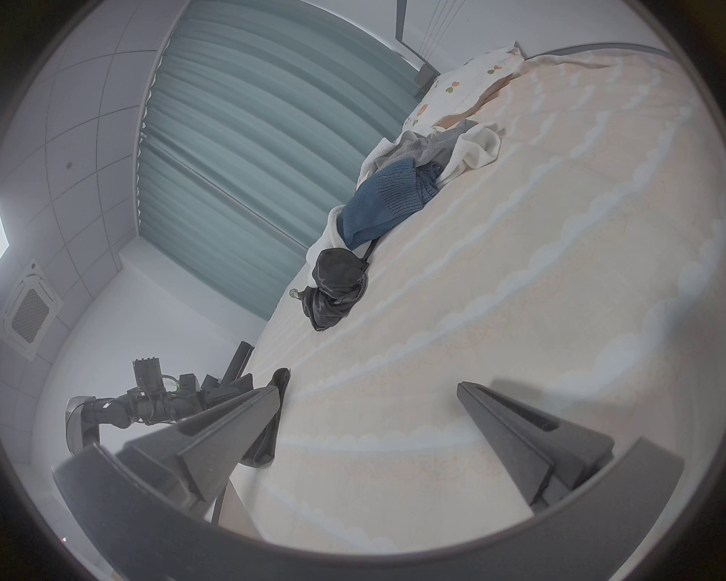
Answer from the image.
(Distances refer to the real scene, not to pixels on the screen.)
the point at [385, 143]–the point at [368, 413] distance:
0.424 metres
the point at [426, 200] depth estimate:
0.300 metres
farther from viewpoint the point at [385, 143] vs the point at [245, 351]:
The point at [245, 351]
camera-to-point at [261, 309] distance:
2.669 metres
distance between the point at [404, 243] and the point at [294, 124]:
1.520 metres
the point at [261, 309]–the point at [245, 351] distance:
0.657 metres
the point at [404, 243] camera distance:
0.290 metres
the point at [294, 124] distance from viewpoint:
1.116 metres
